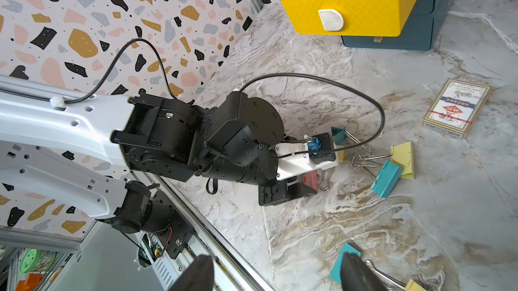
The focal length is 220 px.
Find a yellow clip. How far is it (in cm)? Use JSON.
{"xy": [402, 152], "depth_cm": 34.4}
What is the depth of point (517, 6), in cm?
38.8
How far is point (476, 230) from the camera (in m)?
0.275
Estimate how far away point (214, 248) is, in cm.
44.1
